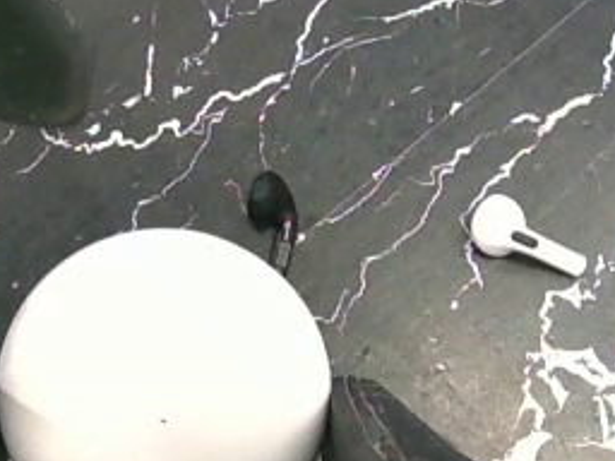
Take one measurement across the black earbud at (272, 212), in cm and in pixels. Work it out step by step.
Actual span ≈ 2.5 cm
Opposite edges: (254, 175), (292, 250)
Span in pixels = √((292 − 254)² + (250 − 175)²) = 84 px
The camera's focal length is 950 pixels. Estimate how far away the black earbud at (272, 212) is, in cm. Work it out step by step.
Distance from the camera = focal length × actual span ÷ span in pixels = 950 × 2.5 ÷ 84 = 28.3 cm
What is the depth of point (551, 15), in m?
0.278
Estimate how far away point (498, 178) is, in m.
0.271
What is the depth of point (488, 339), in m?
0.262
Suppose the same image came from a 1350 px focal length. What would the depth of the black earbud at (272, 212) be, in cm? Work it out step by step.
Distance from the camera = focal length × actual span ÷ span in pixels = 1350 × 2.5 ÷ 84 = 40.2 cm
